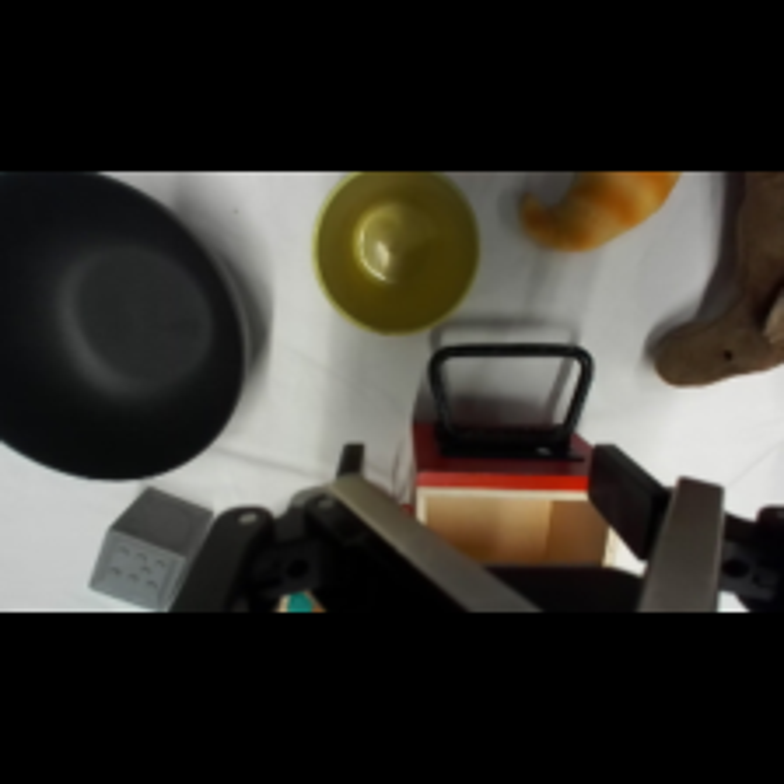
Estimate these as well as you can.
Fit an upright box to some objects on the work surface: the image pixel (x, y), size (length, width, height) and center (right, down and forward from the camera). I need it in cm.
yellow bowl: [397, 253], [8.4, 8.2, 7.0], [0.4, -8.2, 24.5] cm

